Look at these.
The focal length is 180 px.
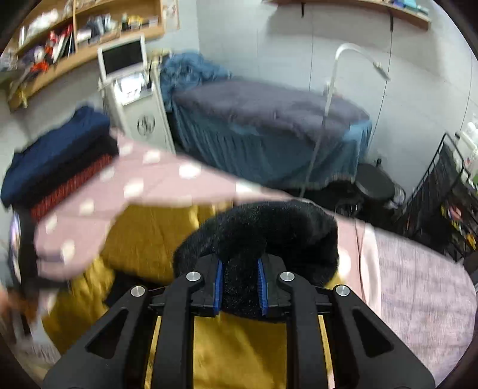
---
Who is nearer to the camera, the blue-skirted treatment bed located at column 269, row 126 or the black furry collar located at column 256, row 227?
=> black furry collar
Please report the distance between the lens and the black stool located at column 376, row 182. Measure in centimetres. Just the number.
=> 78.1
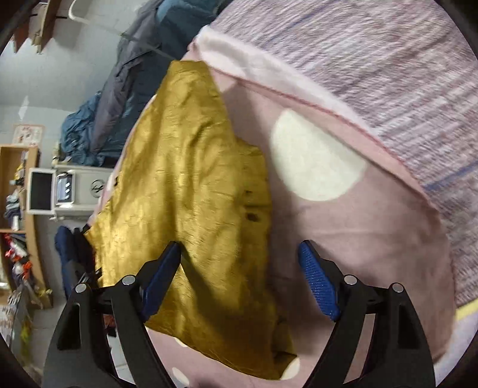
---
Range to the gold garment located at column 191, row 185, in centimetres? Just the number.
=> 11.8
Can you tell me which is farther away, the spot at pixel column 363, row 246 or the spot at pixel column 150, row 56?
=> spot at pixel column 150, row 56
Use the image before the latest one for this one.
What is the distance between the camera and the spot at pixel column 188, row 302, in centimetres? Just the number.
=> 6.3
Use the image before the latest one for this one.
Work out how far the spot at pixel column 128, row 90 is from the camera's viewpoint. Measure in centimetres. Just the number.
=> 90.2
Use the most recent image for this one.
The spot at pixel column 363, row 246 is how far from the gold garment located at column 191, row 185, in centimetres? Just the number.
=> 11.9
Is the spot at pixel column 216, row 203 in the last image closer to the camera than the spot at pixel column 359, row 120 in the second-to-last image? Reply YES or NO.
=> YES.
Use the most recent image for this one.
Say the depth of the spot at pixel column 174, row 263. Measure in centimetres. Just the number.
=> 10.2
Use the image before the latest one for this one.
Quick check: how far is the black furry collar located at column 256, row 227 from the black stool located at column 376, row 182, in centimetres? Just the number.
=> 102.2
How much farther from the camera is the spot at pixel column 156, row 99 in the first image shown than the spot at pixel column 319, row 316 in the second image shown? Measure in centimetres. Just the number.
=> 98.7
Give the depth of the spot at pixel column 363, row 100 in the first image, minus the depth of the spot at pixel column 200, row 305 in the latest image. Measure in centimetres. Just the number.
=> 80.5
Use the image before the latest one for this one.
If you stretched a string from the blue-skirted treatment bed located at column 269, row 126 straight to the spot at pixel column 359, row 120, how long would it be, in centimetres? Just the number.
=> 47.6
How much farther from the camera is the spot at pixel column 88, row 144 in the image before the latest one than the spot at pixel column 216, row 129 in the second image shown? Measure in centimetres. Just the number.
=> 32.4
